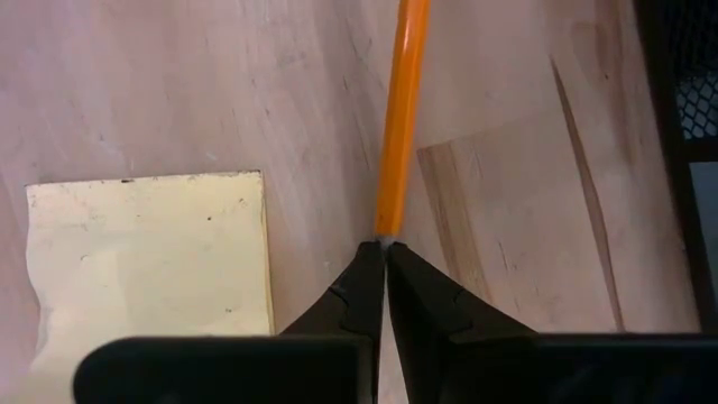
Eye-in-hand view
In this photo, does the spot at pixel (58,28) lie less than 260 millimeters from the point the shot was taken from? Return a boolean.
True
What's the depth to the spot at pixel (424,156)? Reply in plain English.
The estimated depth of the spot at pixel (424,156) from the camera is 108 millimeters.
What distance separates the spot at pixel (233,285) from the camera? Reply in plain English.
Along the camera's viewing axis, the spot at pixel (233,285) is 113 millimeters out.
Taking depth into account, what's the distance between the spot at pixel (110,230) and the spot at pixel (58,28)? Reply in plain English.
The distance of the spot at pixel (110,230) from the spot at pixel (58,28) is about 65 millimeters.
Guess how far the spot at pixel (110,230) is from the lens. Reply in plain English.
In this image, the depth of the spot at pixel (110,230) is roughly 115 millimeters.
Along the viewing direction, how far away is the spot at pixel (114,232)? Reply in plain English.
From the lens, the spot at pixel (114,232) is about 115 millimeters away.
